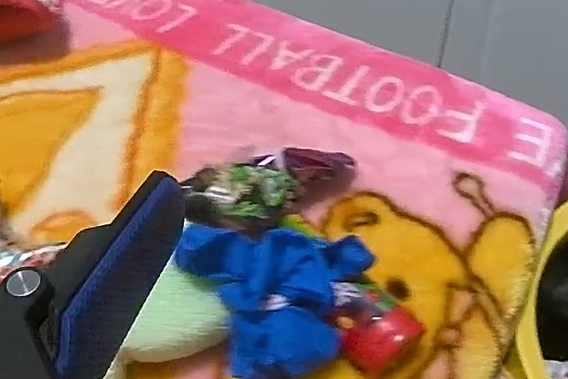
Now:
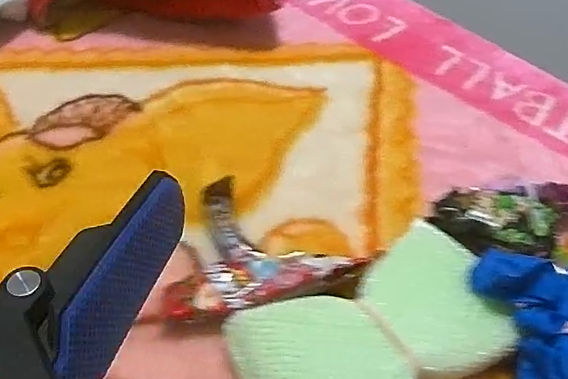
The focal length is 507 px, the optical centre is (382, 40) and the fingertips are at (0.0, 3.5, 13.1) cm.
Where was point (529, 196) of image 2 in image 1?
[271, 165]
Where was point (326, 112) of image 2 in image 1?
[98, 108]
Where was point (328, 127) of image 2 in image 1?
[98, 123]
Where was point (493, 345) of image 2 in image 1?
[197, 323]
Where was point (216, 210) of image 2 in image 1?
out of view
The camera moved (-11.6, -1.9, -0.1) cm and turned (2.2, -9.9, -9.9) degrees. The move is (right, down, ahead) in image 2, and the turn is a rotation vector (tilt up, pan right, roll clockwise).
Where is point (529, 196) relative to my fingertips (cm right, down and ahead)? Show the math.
Match in image 1: (271, 165)
Lens distortion: too large to triangulate
Estimated depth ≈ 29.0 cm
Right of the camera ≈ 9.0 cm
Down from the camera ≈ 9.6 cm
Offset = (right, down, depth) - fingertips = (9.0, 9.6, 29.0) - (0.0, 3.5, 13.1) = (9.0, 6.1, 15.9) cm
Is that point where the fingertips would close? no
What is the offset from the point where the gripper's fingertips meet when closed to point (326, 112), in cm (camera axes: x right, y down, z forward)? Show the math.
Match in image 1: (98, 108)
Lens distortion: too large to triangulate
Estimated depth ≈ 35.8 cm
Right of the camera = (x - centre x) * depth / focal length = (326 - 382) * 35.8 / 507 = -4.0 cm
Down from the camera = (y - centre y) * depth / focal length = (112 - 40) * 35.8 / 507 = 5.1 cm
Offset = (right, down, depth) - fingertips = (-4.0, 5.1, 35.8) - (0.0, 3.5, 13.1) = (-4.0, 1.6, 22.7) cm
Is that point where the fingertips would close? no
